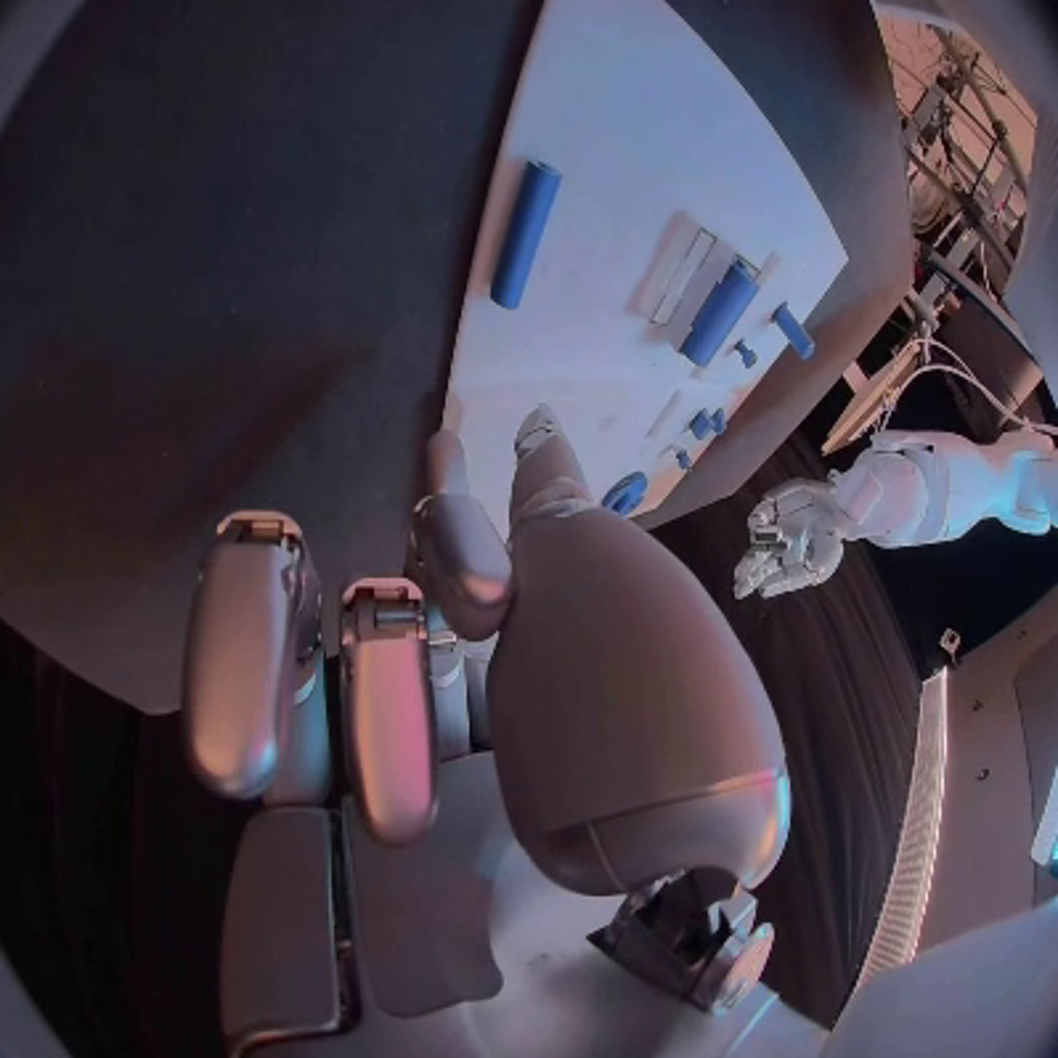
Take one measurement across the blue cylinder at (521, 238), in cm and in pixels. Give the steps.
Real span ≈ 4.7 cm
Edge pixels: (500, 303), (546, 165)
Span in the image = √((546 − 500)² + (303 − 165)²) = 145 px
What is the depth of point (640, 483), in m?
0.391
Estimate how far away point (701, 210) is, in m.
0.150
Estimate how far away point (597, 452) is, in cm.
30.8
